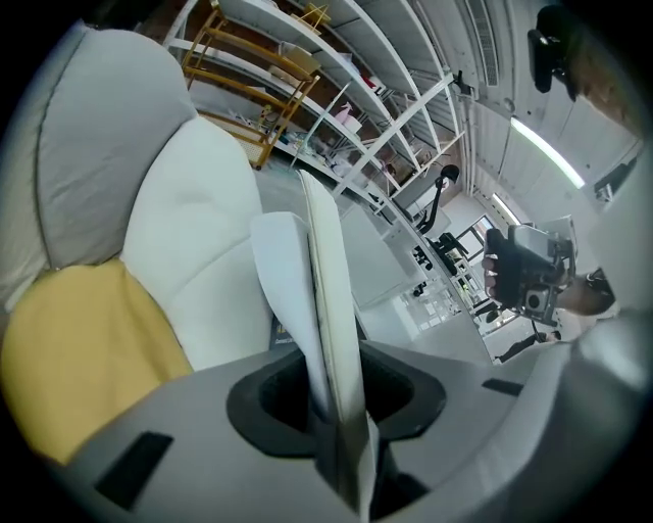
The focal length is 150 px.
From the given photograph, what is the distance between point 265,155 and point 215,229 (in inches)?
38.49

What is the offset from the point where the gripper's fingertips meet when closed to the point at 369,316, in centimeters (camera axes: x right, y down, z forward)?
(16.4, 16.5, 50.6)

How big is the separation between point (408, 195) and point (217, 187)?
10.789 feet

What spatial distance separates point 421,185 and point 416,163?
92.6cm

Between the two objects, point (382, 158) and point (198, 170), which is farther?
point (382, 158)

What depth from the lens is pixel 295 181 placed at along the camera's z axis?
1.192 meters

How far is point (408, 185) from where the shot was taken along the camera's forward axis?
264.4cm

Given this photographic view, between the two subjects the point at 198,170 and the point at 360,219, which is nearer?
the point at 198,170

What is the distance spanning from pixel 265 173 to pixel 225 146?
0.959m

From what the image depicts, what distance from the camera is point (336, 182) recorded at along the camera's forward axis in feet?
6.403

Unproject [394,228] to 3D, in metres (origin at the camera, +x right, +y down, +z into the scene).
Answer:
(0.243, -0.133, 0.539)

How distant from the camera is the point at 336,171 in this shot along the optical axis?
1.541 m

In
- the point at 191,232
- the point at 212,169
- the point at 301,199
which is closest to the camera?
the point at 191,232

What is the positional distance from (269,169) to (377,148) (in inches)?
45.65

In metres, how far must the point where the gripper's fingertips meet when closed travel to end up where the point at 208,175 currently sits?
0.249

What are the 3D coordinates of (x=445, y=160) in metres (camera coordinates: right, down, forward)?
(2.648, -2.350, 2.614)

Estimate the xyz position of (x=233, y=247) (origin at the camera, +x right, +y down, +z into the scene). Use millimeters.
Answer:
(-120, -21, 175)

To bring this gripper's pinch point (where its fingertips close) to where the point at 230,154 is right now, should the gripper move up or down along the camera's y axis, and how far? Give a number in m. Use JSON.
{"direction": "up", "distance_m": 0.224}

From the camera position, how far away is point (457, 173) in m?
1.035

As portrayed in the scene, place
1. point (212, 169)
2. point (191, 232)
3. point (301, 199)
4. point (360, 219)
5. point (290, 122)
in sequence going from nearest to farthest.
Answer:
point (191, 232)
point (212, 169)
point (360, 219)
point (301, 199)
point (290, 122)

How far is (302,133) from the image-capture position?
1.399 metres

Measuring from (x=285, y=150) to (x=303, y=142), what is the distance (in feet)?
0.600

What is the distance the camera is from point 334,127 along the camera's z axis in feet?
5.113

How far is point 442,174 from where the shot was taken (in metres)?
1.188

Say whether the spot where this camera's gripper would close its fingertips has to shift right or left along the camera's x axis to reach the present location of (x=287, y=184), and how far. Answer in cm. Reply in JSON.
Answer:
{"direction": "left", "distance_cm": 32.1}

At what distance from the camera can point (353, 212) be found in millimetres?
648

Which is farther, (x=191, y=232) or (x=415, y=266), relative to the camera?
(x=415, y=266)
